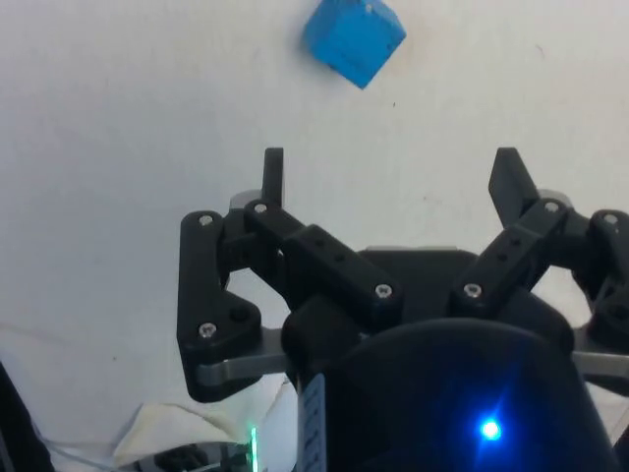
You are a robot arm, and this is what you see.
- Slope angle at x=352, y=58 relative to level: 1°
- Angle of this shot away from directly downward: 39°
